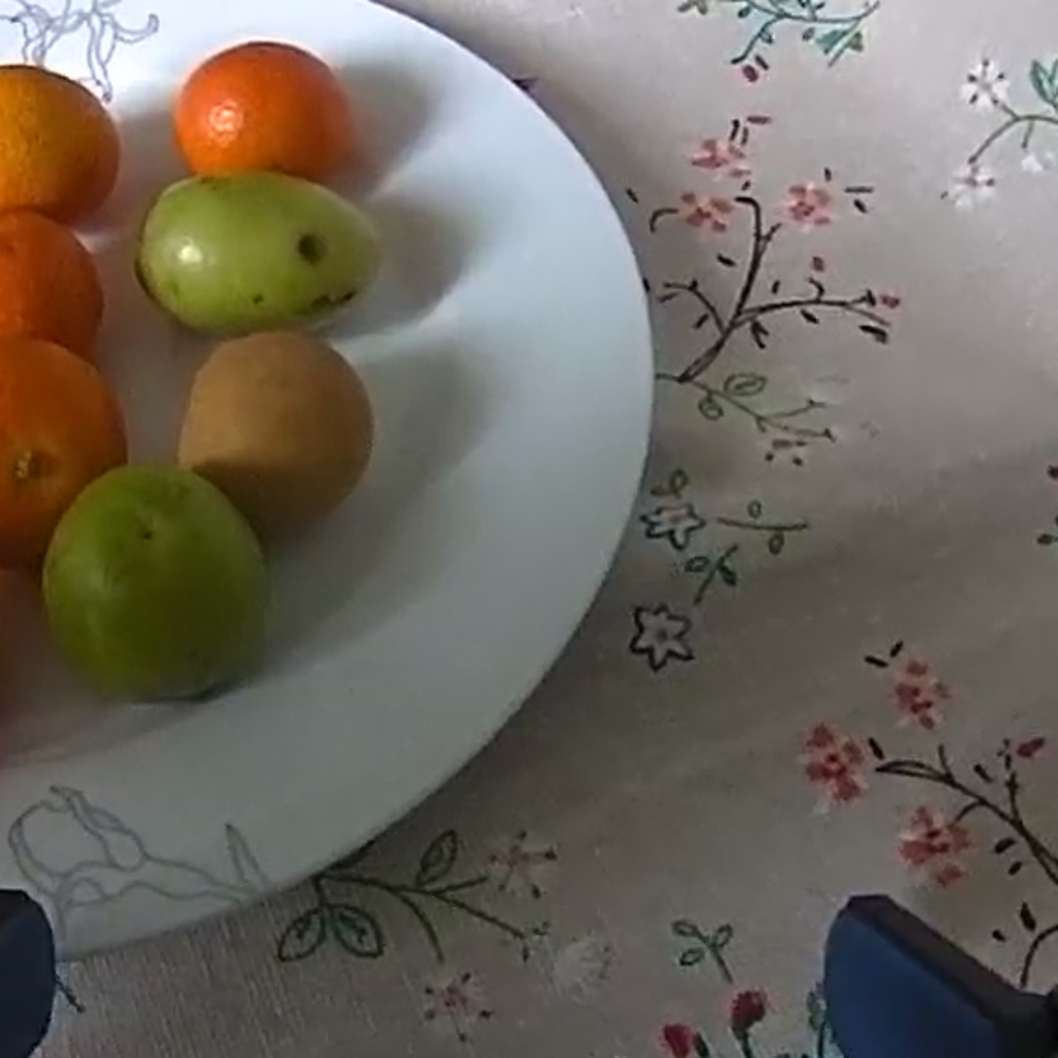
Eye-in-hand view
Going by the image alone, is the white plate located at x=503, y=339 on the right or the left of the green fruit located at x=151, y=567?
right

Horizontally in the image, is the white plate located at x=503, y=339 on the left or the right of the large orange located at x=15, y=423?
right

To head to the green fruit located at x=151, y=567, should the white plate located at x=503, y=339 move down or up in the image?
down

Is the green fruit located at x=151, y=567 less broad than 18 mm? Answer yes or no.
No.

